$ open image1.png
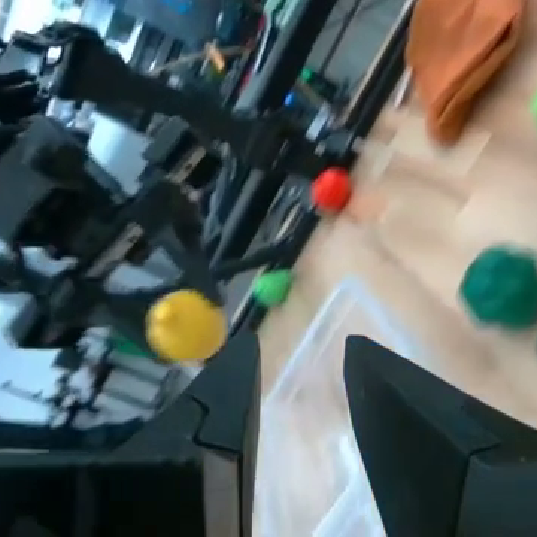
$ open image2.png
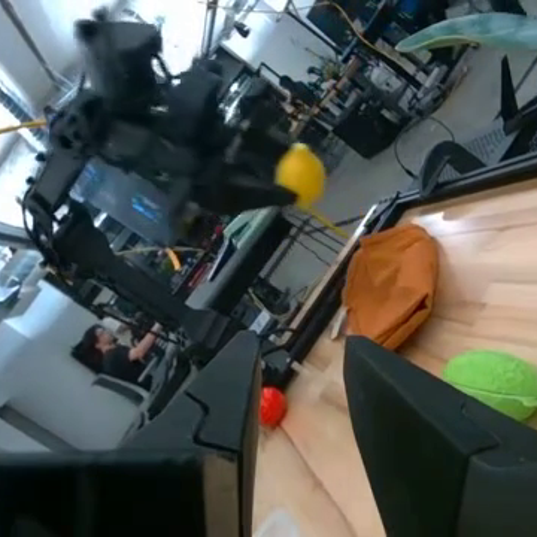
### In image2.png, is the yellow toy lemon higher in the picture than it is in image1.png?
yes

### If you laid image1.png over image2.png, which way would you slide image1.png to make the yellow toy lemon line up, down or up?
up

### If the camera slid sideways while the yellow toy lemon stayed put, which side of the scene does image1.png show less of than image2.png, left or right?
left

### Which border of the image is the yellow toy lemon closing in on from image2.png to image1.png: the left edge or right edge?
left edge

